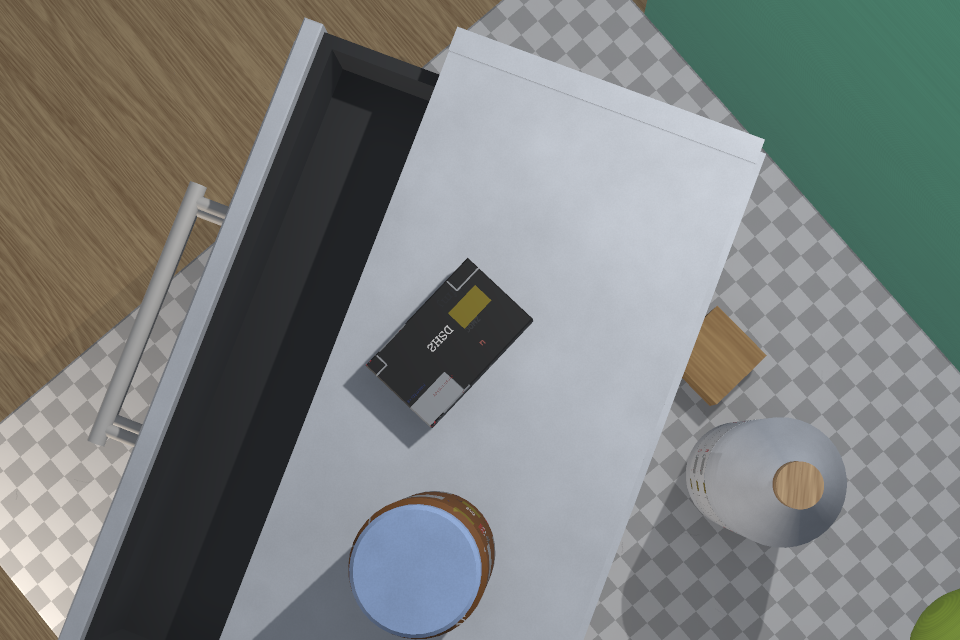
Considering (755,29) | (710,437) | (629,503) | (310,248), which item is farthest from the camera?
(755,29)

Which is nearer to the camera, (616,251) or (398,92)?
(616,251)

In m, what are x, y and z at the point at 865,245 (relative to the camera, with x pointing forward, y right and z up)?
(1.815, 0.445, 0.086)

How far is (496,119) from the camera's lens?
899mm

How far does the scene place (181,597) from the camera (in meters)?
0.964

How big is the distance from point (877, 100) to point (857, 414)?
12.13 inches

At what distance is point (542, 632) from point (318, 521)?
0.140m

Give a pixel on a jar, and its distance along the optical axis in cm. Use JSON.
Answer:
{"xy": [422, 564], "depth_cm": 74.2}

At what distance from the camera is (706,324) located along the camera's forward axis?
1.250 m

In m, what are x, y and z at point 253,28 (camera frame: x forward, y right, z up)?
(2.234, -0.322, 0.414)

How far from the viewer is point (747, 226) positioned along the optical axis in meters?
1.311

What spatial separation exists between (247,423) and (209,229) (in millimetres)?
1281

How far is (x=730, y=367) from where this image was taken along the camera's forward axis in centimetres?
124.7

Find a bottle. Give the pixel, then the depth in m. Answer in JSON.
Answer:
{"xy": [768, 480], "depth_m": 1.012}

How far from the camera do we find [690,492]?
127.9 cm

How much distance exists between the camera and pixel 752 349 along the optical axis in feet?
4.092

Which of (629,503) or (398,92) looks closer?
(629,503)

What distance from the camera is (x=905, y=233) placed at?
164.6 centimetres

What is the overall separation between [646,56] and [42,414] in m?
0.591
